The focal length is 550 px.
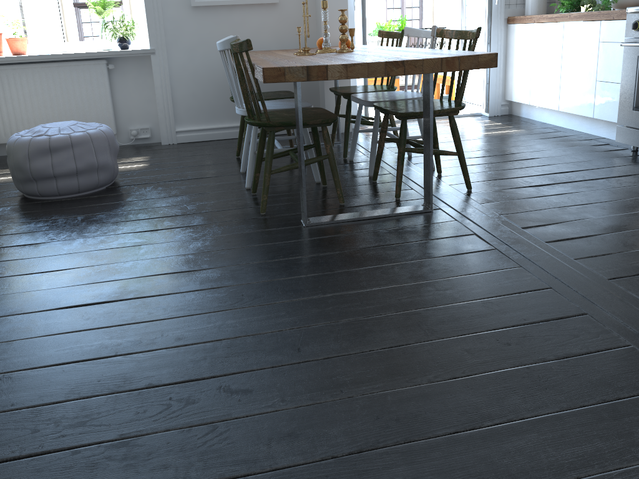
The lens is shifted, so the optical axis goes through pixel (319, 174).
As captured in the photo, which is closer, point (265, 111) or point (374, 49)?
point (265, 111)

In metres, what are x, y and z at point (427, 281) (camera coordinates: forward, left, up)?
(1.88, -0.37, -0.37)

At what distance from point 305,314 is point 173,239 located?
3.06 ft

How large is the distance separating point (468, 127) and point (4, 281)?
11.8 feet

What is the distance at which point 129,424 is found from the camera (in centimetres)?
125

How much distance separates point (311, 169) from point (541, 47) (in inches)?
91.6

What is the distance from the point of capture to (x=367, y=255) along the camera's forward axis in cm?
212

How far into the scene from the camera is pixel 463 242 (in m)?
2.20

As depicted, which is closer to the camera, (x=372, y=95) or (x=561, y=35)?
(x=372, y=95)

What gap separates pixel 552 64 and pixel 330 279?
10.6ft

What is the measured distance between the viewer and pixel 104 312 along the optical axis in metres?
1.77

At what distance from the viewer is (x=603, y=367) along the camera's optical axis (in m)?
1.37

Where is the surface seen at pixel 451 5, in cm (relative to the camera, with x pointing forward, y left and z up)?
(1324, -318, 407)

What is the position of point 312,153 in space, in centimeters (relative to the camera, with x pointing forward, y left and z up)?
(311, 4, 12)

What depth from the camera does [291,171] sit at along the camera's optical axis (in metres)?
3.43

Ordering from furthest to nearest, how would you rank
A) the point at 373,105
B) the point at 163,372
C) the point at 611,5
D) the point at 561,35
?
the point at 561,35, the point at 611,5, the point at 373,105, the point at 163,372

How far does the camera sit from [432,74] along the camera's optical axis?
7.92 feet

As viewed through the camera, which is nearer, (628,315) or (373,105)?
(628,315)

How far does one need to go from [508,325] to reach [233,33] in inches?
137

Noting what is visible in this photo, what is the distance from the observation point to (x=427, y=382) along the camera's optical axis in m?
1.35

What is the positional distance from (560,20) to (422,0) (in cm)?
955

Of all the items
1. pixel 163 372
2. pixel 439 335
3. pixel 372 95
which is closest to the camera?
pixel 163 372

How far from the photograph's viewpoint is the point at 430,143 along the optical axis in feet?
8.17
